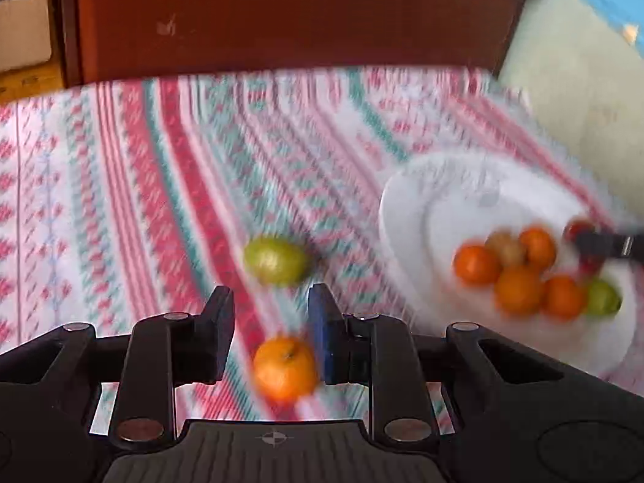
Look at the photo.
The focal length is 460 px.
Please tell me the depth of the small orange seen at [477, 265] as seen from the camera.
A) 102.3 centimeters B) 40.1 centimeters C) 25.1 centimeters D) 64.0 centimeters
C
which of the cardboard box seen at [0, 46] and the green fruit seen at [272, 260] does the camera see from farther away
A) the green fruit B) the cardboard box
B
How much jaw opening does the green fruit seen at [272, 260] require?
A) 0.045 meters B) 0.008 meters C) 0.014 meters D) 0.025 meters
D
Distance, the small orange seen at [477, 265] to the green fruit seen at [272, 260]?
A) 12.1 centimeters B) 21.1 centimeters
A
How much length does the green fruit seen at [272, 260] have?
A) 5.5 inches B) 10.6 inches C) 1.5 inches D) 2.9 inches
C
